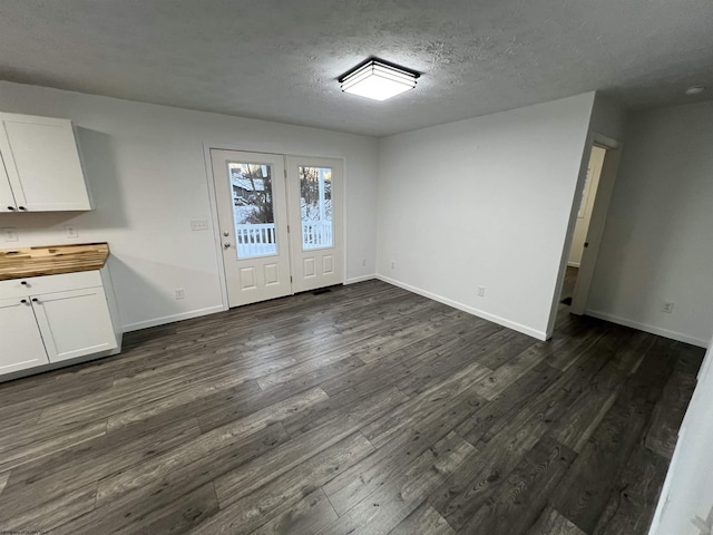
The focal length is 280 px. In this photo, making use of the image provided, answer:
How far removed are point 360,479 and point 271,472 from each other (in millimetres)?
522

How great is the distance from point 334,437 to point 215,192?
3038mm

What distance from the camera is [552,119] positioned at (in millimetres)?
2691

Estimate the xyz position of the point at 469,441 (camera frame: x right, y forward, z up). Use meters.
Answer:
(0.74, 1.82, -1.15)

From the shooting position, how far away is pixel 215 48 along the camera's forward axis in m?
1.73

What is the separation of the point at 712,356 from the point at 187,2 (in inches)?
121

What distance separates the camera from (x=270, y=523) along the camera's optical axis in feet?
4.46

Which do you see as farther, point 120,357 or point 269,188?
point 269,188

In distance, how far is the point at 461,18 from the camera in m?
1.42

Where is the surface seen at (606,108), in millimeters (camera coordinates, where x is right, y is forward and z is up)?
(2363, 2607, 1500)

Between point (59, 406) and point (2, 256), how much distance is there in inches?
56.0

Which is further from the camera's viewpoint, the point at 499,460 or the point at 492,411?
the point at 492,411

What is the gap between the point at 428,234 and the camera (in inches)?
163

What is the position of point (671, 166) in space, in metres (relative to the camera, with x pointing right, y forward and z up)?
(3.30, 2.90, 1.06)

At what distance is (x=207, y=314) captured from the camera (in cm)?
363

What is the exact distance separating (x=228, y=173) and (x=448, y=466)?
366 cm

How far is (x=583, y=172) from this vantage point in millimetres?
2643

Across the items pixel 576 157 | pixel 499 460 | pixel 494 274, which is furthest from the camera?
pixel 494 274

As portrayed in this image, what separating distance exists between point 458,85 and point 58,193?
3.59m

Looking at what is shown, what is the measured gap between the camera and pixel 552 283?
2.89 metres

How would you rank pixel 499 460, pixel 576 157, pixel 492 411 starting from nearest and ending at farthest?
pixel 499 460, pixel 492 411, pixel 576 157

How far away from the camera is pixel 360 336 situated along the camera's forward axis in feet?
10.2

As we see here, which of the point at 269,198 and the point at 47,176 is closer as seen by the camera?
the point at 47,176
